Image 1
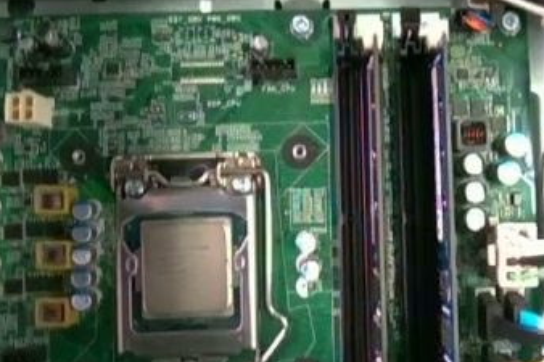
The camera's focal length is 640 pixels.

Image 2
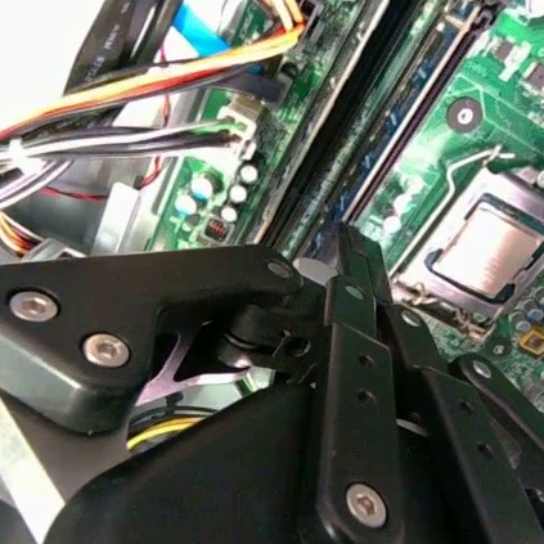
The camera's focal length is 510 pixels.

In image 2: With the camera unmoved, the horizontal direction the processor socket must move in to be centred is left.
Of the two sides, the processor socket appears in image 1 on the left.
